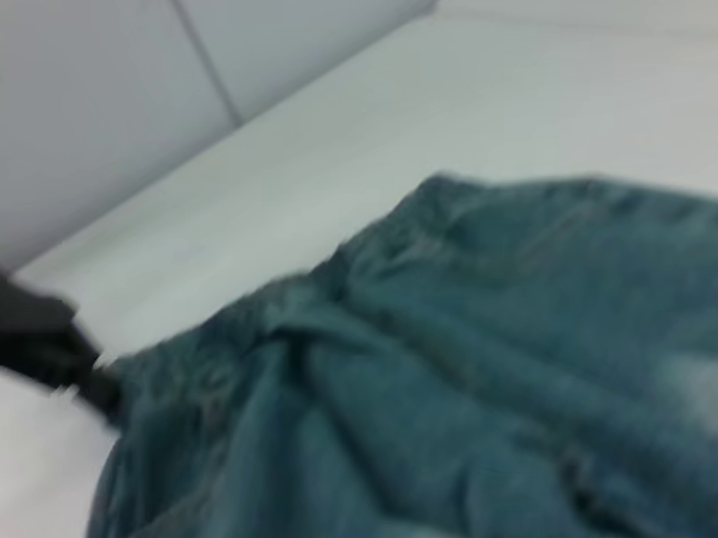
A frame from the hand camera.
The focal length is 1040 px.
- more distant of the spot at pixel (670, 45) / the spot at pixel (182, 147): spot at pixel (182, 147)
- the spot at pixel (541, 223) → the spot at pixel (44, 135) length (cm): 44.6
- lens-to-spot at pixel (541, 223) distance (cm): 54.7
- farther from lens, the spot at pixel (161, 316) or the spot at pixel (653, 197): spot at pixel (161, 316)
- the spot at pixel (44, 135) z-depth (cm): 81.8
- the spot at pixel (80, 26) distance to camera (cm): 79.4
